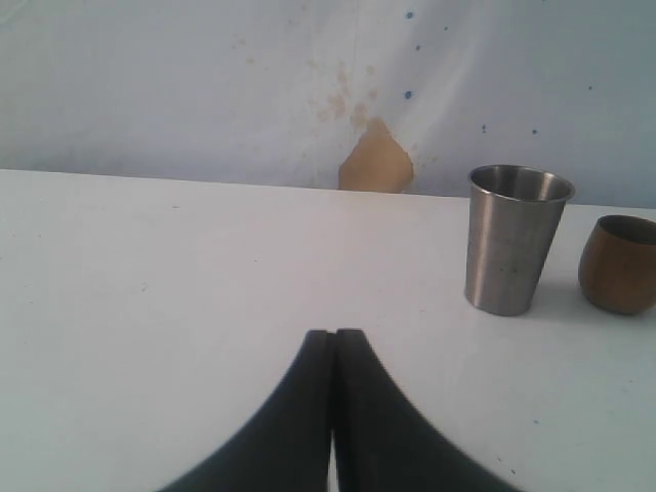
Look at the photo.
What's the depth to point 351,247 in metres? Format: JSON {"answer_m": 0.601}
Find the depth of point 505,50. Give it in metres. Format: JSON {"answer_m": 0.701}
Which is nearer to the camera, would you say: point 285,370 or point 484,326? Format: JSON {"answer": "point 285,370"}
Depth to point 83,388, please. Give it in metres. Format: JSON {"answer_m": 0.379}
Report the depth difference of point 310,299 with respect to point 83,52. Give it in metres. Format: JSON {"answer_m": -0.270}
